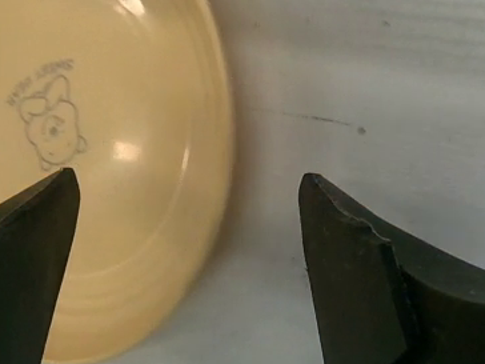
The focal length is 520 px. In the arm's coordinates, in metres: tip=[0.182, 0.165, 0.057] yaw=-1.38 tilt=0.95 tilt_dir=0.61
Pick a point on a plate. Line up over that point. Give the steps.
Plate: pixel (47, 40)
Going straight down, the gripper lands at: (232, 174)
Offset right in the picture ≈ -0.094 m
Offset up in the picture ≈ 0.050 m
Picture right, in the arm's axes = (cos(yaw), sin(yaw)) = (cos(-1.38), sin(-1.38)) = (0.190, -0.982)
Picture up, in the arm's axes = (-sin(yaw), cos(yaw)) = (0.982, 0.190)
Move = offset right × picture right + offset up × picture up = -0.094 × (0.190, -0.982) + 0.050 × (0.982, 0.190) = (0.031, 0.102) m
Goal = tip + move = (0.182, 0.165) + (0.031, 0.102) = (0.213, 0.267) m
Distance to move = √(0.031² + 0.102²) = 0.107 m
Already lined up (within 0.02 m)? 0.107 ≥ 0.02, so no
